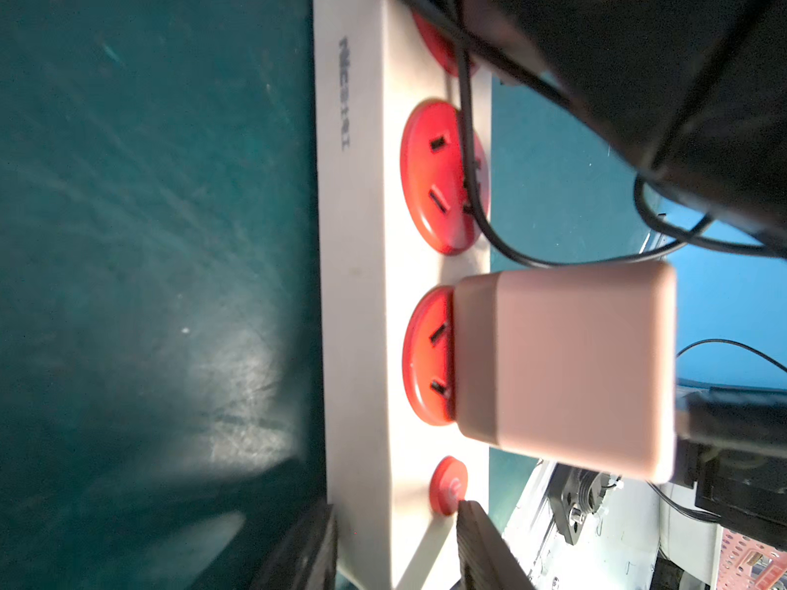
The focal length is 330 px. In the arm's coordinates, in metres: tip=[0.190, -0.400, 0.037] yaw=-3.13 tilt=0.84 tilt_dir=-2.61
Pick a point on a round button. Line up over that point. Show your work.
Round button: pixel (449, 485)
Going straight down, the gripper lands at: (399, 501)
Offset right in the picture ≈ 0.008 m
Offset up in the picture ≈ 0.006 m
Picture right, in the arm's axes = (cos(yaw), sin(yaw)) = (cos(-3.13), sin(-3.13)) = (-1.000, -0.012)
Picture up, in the arm's axes = (-sin(yaw), cos(yaw)) = (0.012, -1.000)
Move = offset right × picture right + offset up × picture up = 0.008 × (-1.000, -0.012) + 0.006 × (0.012, -1.000) = (-0.008, -0.006) m
Goal = tip + move = (0.190, -0.400) + (-0.008, -0.006) = (0.182, -0.406) m
Length of the move = √((-0.008)² + (-0.006)²) = 0.010 m
Lined up before moving (within 0.02 m)? 0.010 < 0.02, so yes
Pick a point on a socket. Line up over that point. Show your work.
Socket: pixel (430, 354)
Going straight down, the gripper lands at: (399, 501)
Offset right in the picture ≈ 0.000 m
Offset up in the picture ≈ 0.042 m
Picture right, in the arm's axes = (cos(yaw), sin(yaw)) = (cos(-3.13), sin(-3.13)) = (-1.000, -0.012)
Picture up, in the arm's axes = (-sin(yaw), cos(yaw)) = (0.012, -1.000)
Move = offset right × picture right + offset up × picture up = 0.000 × (-1.000, -0.012) + 0.042 × (0.012, -1.000) = (0.001, -0.042) m
Goal = tip + move = (0.190, -0.400) + (0.001, -0.042) = (0.191, -0.442) m
Length of the move = √(0.001² + (-0.042)²) = 0.042 m
Lined up before moving (within 0.02 m)? 0.042 ≥ 0.02, so no
